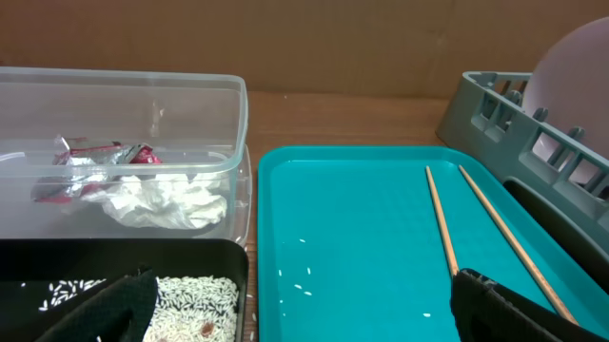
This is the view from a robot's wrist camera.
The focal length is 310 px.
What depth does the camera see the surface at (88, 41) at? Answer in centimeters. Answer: 52.9
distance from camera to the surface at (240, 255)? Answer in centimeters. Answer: 24.3
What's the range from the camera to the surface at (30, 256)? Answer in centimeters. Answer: 23.2
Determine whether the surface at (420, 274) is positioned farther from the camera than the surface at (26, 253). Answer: yes
